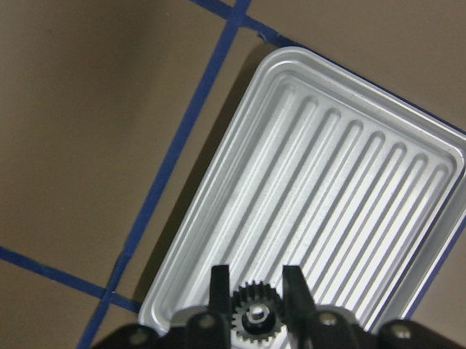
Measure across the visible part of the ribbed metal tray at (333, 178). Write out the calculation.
Physical size: about 20.2 cm
Opposite edges: (204, 176), (423, 285)
Size in pixels = sqrt((423 - 204)^2 + (285 - 176)^2) = 245 px
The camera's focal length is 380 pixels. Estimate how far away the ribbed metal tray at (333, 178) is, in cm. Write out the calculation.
Depth = focal length * physical size / size in pixels = 380 * 20.2 / 245 = 31.3 cm
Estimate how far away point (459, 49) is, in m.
0.290
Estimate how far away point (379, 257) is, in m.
0.313
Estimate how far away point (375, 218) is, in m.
0.307
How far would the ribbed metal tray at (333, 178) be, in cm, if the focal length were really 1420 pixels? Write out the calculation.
Depth = focal length * physical size / size in pixels = 1420 * 20.2 / 245 = 117.1 cm
